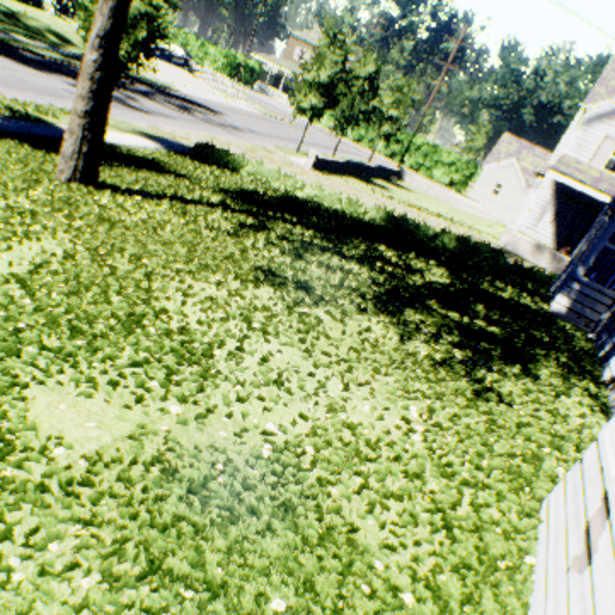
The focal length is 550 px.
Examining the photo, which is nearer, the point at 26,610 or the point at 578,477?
the point at 26,610

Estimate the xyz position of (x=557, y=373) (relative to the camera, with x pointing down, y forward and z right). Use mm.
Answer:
(1217, 9727, 4384)

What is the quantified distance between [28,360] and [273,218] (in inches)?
367

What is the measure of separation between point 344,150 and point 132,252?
148 ft

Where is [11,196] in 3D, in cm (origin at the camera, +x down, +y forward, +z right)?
(-182, 920, -500)

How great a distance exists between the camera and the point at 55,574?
289cm

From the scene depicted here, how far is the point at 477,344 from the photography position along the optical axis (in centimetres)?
939

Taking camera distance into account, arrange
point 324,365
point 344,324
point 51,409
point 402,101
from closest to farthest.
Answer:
point 51,409, point 324,365, point 344,324, point 402,101

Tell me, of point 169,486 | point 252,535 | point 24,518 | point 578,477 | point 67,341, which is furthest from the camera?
point 67,341

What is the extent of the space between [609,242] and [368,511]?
1286cm

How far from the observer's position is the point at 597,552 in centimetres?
344

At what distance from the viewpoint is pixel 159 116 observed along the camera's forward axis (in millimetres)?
26119

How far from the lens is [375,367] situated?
7214 millimetres

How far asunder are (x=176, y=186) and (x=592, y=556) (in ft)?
42.5

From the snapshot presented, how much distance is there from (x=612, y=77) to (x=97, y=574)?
36811 mm

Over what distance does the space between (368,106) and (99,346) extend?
3627 centimetres

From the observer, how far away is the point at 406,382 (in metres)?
7.14

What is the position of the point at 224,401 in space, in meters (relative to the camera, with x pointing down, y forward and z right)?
(0.92, 5.14, -0.81)

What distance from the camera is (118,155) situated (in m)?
16.1

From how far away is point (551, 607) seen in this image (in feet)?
11.6

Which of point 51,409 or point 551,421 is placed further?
point 551,421

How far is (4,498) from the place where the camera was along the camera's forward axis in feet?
10.6
